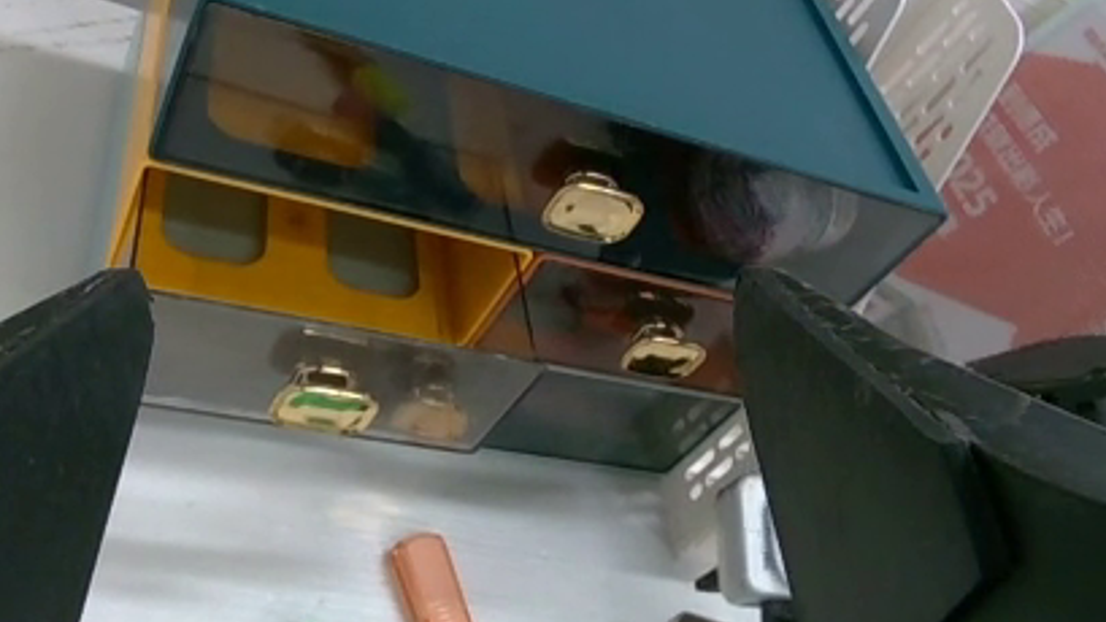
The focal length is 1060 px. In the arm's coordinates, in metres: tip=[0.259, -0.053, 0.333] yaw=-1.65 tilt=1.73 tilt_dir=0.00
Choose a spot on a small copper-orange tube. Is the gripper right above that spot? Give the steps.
Small copper-orange tube: pixel (442, 620)
Going straight down, the gripper lands: below the image
Error right in the image: about 0.138 m
Error up in the image: about 0.122 m
Image right, in the arm's axes = (cos(yaw), sin(yaw)) = (cos(-1.65), sin(-1.65)) = (-0.079, -0.997)
Image up, in the arm's axes = (-sin(yaw), cos(yaw)) = (0.997, -0.079)
Move = error right * image right + error up * image up = 0.138 * (-0.079, -0.997) + 0.122 * (0.997, -0.079) = (0.111, -0.147) m
Target = tip + move = (0.259, -0.053) + (0.111, -0.147) = (0.370, -0.200) m
Distance to move = sqrt(0.111^2 + (-0.147)^2) = 0.184 m
Lined up (within 0.02 m)? 0.184 >= 0.02, so no
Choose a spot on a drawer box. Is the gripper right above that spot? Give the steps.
Drawer box: pixel (447, 17)
Going straight down, the gripper lands: below the image
Error right in the image: about 0.039 m
Error up in the image: about 0.231 m
Image right, in the arm's axes = (cos(yaw), sin(yaw)) = (cos(-1.65), sin(-1.65)) = (-0.079, -0.997)
Image up, in the arm's axes = (-sin(yaw), cos(yaw)) = (0.997, -0.079)
Move = error right * image right + error up * image up = 0.039 * (-0.079, -0.997) + 0.231 * (0.997, -0.079) = (0.227, -0.057) m
Target = tip + move = (0.259, -0.053) + (0.227, -0.057) = (0.486, -0.110) m
Distance to move = sqrt(0.227^2 + (-0.057)^2) = 0.234 m
Lined up (within 0.02 m)? 0.234 >= 0.02, so no
